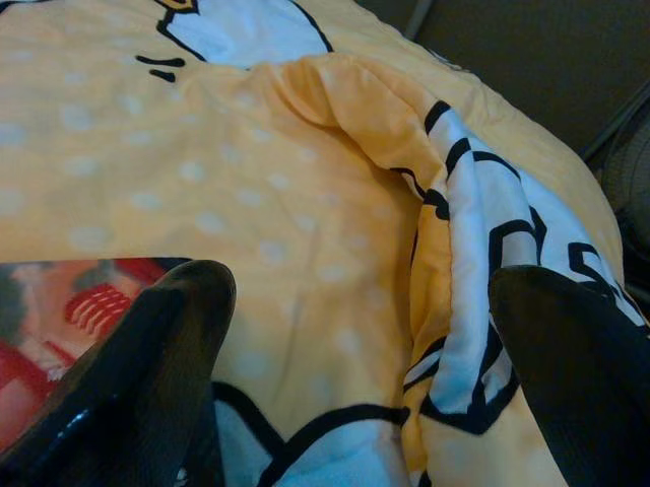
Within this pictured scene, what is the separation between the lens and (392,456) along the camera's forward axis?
5.57 inches

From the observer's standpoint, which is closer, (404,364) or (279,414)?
(279,414)

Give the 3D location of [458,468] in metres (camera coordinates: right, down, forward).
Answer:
(0.042, 0.073, 0.132)

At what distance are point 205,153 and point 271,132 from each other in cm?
4.6

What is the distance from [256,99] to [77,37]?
111 millimetres

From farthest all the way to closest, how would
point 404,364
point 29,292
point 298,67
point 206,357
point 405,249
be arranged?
point 298,67 > point 405,249 > point 404,364 > point 29,292 > point 206,357

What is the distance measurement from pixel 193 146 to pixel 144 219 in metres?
0.053

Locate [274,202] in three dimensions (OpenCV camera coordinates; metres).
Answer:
(-0.027, -0.020, 0.203)

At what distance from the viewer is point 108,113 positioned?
19.3cm

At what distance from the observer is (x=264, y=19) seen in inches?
13.34

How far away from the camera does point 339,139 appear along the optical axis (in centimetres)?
24.0

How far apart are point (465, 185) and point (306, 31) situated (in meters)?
0.248

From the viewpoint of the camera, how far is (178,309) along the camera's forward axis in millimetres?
72

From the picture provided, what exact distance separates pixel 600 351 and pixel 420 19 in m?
1.100

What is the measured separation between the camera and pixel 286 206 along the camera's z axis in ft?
0.671

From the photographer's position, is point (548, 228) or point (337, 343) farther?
point (548, 228)

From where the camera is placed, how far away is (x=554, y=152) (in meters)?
0.414

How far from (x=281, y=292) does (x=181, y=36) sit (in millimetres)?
222

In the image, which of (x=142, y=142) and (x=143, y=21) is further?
(x=143, y=21)

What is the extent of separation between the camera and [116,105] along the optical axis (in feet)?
0.652

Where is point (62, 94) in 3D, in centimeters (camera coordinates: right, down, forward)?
(-12.6, -7.0, 19.1)

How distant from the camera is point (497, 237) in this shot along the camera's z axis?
0.185m

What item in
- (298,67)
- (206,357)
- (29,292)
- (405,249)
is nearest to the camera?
(206,357)
